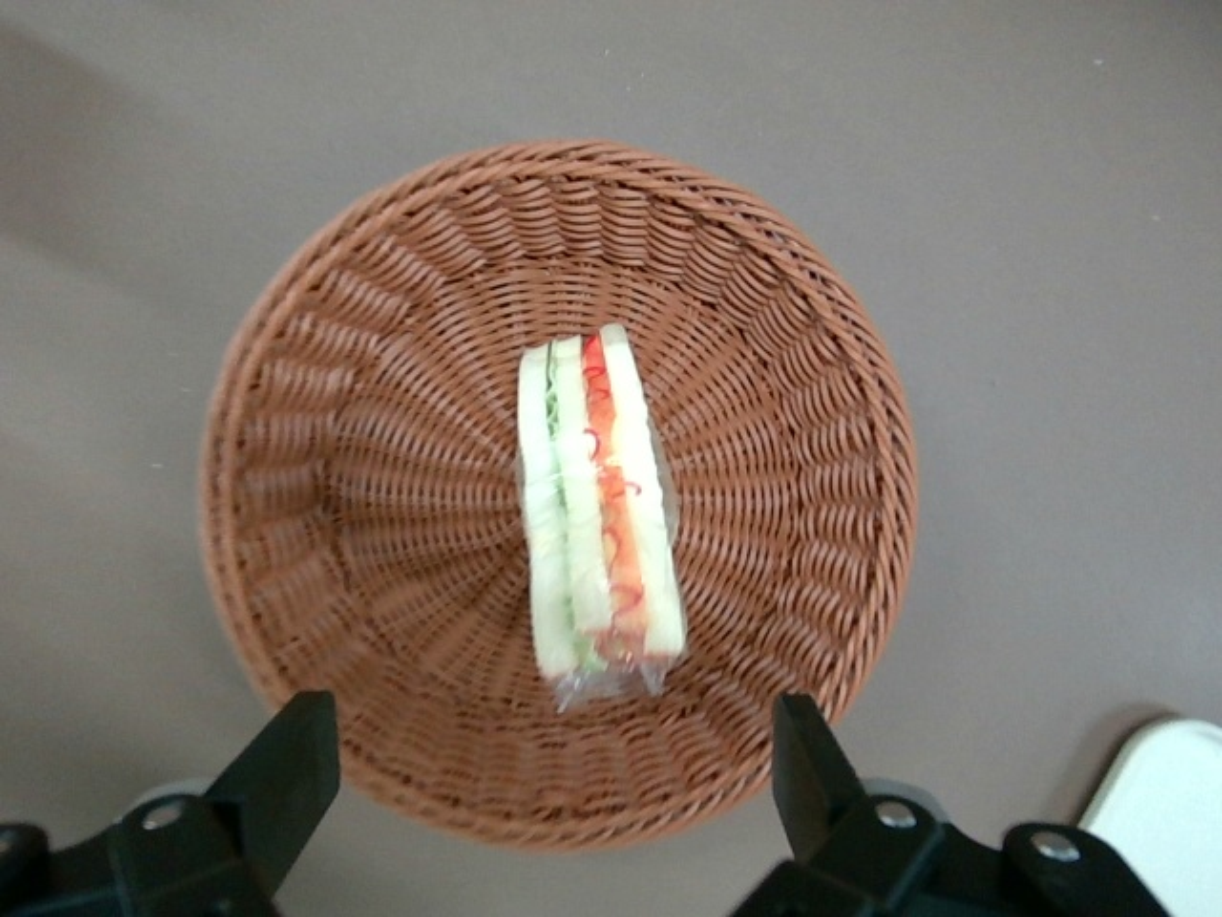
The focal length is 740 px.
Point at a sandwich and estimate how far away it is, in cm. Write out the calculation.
Location: (596, 512)
Opposite edges: (525, 526), (667, 505)
Span in the image = √((667 − 525)² + (526 − 505)²) = 144 px
Actual span ≈ 4.9 cm
Depth = focal length × actual span ÷ span in the image = 740 × 4.9 ÷ 144 = 25.2 cm
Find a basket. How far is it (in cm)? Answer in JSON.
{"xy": [346, 480], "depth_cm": 33.8}
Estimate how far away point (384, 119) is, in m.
0.336
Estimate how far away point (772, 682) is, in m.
0.330
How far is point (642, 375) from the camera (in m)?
0.334
